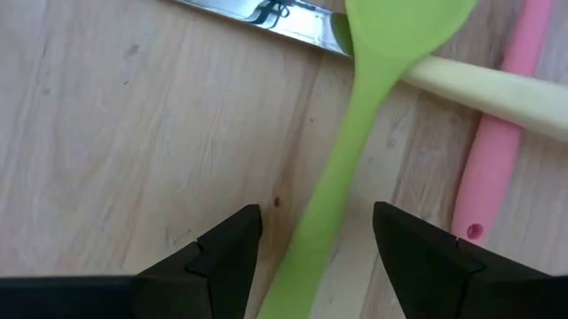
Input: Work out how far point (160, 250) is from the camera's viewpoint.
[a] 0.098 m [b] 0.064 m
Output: a
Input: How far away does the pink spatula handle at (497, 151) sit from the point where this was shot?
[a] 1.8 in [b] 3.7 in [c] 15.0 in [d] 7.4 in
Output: b
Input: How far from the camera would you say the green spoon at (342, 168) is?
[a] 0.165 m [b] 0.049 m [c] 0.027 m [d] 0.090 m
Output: d
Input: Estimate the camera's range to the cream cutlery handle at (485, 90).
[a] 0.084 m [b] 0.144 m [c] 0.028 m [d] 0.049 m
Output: a
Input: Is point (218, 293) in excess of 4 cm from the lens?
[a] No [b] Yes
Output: b
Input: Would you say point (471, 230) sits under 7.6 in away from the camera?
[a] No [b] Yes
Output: b
